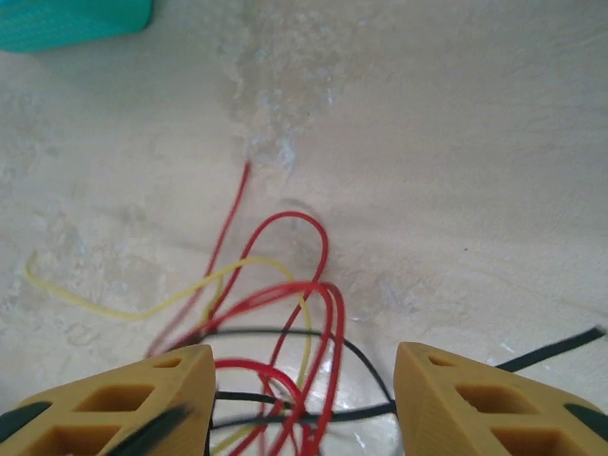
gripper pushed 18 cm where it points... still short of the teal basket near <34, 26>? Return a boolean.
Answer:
True
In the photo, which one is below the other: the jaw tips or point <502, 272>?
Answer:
The jaw tips
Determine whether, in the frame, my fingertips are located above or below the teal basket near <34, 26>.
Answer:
Below
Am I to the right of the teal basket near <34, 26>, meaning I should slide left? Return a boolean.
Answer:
True
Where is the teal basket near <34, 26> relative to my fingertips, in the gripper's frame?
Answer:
Left: 20.5 cm, up: 8.1 cm, forward: 24.7 cm
